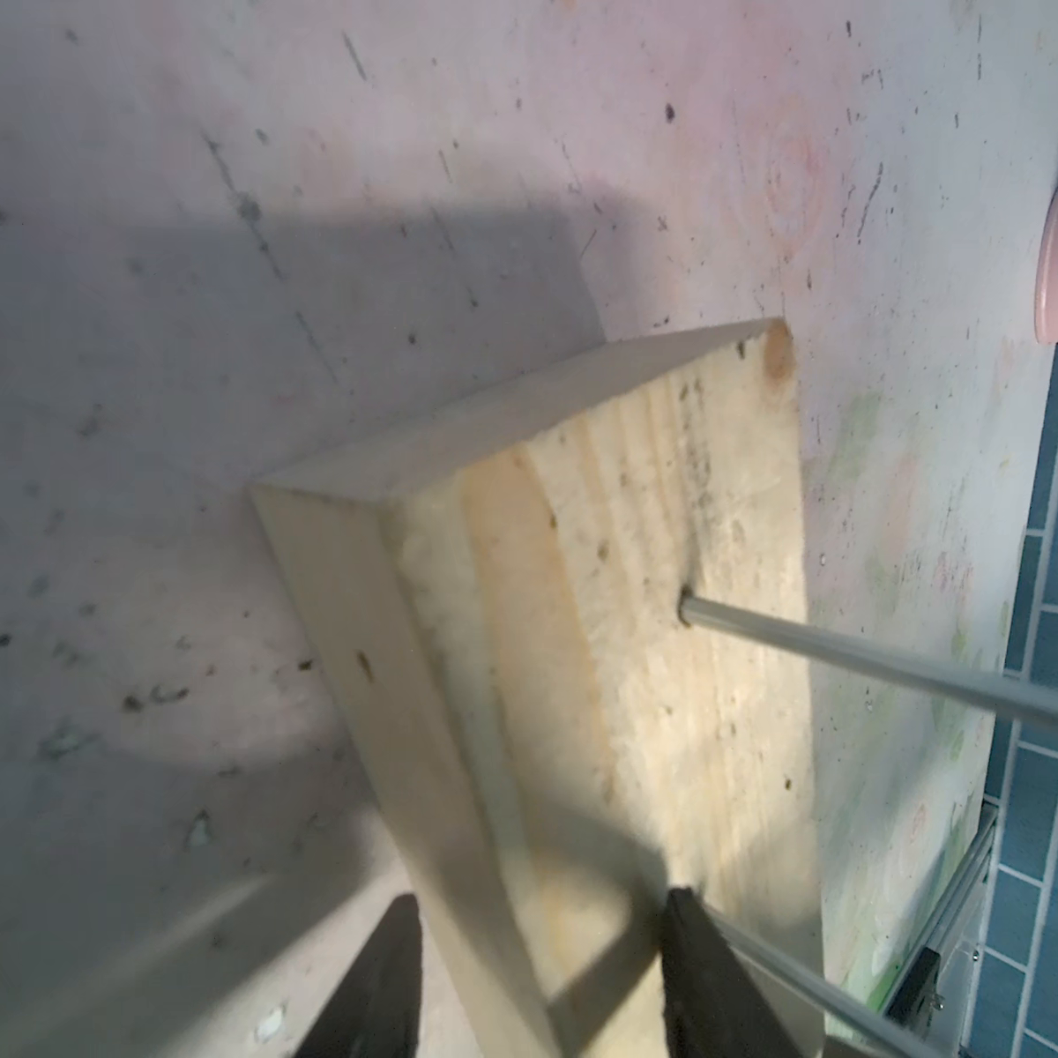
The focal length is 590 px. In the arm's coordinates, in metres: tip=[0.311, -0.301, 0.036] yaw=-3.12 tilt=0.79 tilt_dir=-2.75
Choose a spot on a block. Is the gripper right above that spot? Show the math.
Block: at (582, 597)
Going straight down, the gripper lands at: (539, 903)
Offset right in the picture ~ -0.003 m
Offset up in the picture ~ 0.050 m
Picture right, in the arm's axes = (cos(yaw), sin(yaw)) = (cos(-3.12), sin(-3.12)) = (-1.000, -0.022)
Picture up, in the arm's axes = (-sin(yaw), cos(yaw)) = (0.022, -1.000)
Move = offset right * picture right + offset up * picture up = -0.003 * (-1.000, -0.022) + 0.050 * (0.022, -1.000) = (0.004, -0.050) m
New position = tip + move = (0.311, -0.301) + (0.004, -0.050) = (0.315, -0.351) m
Length of the move = sqrt(0.004**2 + (-0.050)**2) = 0.050 m
Lined up (within 0.02 m)? 0.050 >= 0.02, so no
